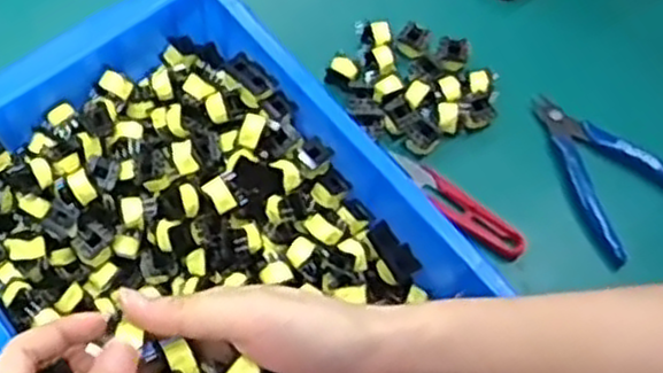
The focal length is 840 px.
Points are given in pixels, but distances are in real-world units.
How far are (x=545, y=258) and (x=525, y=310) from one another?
17.1 centimetres

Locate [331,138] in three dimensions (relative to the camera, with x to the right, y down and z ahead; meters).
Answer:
(-0.001, -0.028, 0.501)

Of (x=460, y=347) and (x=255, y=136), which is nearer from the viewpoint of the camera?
(x=460, y=347)

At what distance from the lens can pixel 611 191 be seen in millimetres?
570

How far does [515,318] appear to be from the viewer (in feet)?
1.269

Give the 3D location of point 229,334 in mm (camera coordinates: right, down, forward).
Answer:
(-42, 61, 339)

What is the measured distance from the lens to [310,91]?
491 mm

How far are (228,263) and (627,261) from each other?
0.250 m

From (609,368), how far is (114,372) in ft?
0.719

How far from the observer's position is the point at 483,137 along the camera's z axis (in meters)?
0.586

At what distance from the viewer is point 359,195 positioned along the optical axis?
1.662 feet

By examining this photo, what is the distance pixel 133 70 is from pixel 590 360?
1.067 ft

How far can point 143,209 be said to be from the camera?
479mm

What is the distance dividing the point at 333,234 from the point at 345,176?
0.045 metres

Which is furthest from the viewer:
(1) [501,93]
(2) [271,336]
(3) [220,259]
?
(1) [501,93]

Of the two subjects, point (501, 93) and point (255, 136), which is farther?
point (501, 93)

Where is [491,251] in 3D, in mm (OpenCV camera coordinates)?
(98, 42, 553)

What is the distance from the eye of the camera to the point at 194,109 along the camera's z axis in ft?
1.649

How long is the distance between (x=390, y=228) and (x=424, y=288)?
1.56 inches

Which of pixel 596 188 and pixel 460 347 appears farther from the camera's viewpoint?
pixel 596 188

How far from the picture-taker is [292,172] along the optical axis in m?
0.482

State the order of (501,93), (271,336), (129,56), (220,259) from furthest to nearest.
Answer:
1. (501,93)
2. (129,56)
3. (220,259)
4. (271,336)

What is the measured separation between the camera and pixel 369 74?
58.8cm
